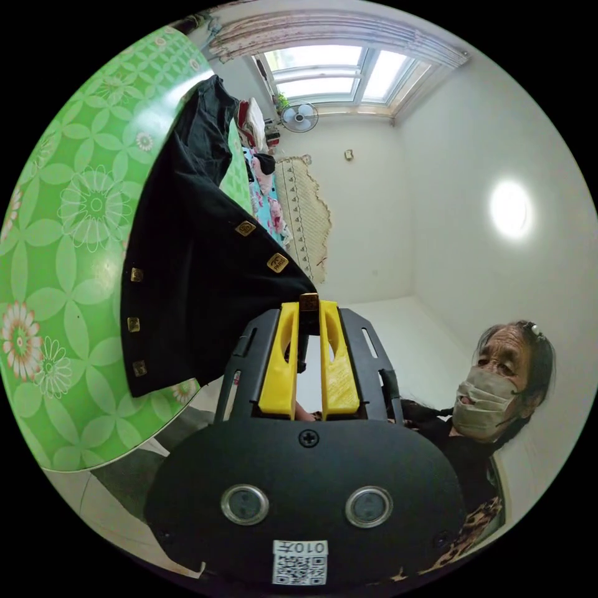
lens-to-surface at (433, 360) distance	1.7 metres.
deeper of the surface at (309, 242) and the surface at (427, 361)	The surface at (309, 242).
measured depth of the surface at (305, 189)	2.5 metres.
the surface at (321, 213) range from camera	2.6 metres.
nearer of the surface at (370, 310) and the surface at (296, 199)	The surface at (296, 199).
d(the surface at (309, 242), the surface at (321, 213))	0.5 metres.
